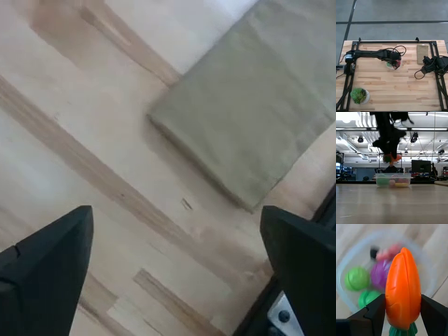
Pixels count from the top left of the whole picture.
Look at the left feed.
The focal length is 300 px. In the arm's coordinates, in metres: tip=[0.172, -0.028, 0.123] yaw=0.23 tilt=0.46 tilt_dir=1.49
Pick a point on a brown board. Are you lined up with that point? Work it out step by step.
Brown board: at (281, 103)
Spot straight below the gripper: (144, 204)
Gap right in the picture ≈ 0.122 m
Gap up in the picture ≈ 0.090 m
Picture right, in the arm's axes = (cos(yaw), sin(yaw)) = (cos(0.23), sin(0.23)) = (0.974, 0.228)
Picture up, in the arm's axes = (-sin(yaw), cos(yaw)) = (-0.228, 0.974)
Move = gap right · picture right + gap up · picture up = 0.122 · (0.974, 0.228) + 0.090 · (-0.228, 0.974) = (0.098, 0.115) m
New position = tip + move = (0.172, -0.028) + (0.098, 0.115) = (0.270, 0.087) m
Distance to move = √(0.098² + 0.115²) = 0.151 m
Lined up (within 0.02 m)? 0.151 ≥ 0.02, so no
